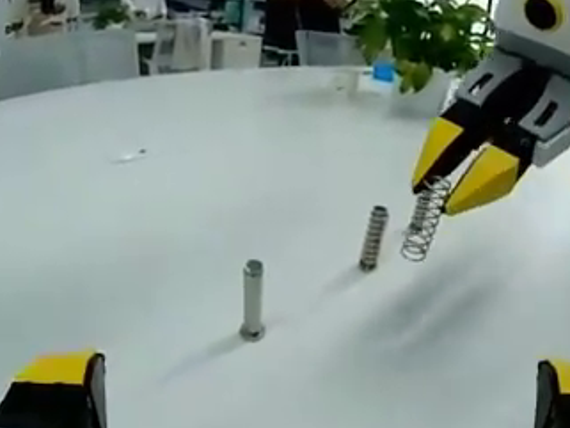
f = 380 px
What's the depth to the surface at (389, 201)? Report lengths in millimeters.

Its depth is about 429 millimeters.

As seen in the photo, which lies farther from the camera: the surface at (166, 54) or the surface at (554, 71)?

The surface at (166, 54).

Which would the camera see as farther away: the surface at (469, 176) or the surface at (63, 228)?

That would be the surface at (63, 228).

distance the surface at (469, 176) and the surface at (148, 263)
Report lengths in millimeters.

Roughly 250 millimeters.

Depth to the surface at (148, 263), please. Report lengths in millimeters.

298 millimeters from the camera.

